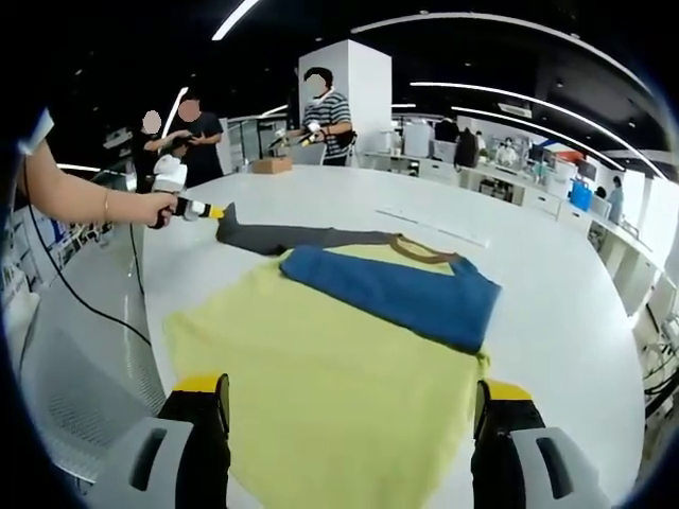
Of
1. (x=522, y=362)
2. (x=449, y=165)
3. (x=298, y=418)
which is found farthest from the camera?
(x=449, y=165)

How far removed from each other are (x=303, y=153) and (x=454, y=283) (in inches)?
63.91

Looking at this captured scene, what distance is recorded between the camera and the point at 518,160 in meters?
3.529

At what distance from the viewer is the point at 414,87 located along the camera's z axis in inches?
160.61

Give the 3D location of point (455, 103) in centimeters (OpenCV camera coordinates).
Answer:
(269.1, -427.8, 397.2)

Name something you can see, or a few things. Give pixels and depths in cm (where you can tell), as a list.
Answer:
- white table (552, 276)
- pale flat strip (424, 226): 50.1 cm
- cardboard box (271, 165): 121.8 cm
- dark grey sleeve (297, 239): 44.8 cm
- yellow shirt (329, 371): 20.5 cm

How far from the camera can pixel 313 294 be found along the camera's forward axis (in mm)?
304

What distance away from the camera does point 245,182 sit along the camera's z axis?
1078 mm

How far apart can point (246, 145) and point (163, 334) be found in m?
6.048

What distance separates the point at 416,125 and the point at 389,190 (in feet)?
6.239

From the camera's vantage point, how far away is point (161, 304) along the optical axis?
0.919ft

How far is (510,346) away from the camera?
21.3 cm

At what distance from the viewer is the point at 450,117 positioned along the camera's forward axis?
4.262 m

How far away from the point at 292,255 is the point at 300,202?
376 millimetres

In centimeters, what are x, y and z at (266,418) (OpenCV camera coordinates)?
(-7.2, 12.8, 15.9)

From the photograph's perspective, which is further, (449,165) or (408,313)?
(449,165)

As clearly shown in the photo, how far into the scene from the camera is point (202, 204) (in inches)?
14.61

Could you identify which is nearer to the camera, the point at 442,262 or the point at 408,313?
the point at 408,313
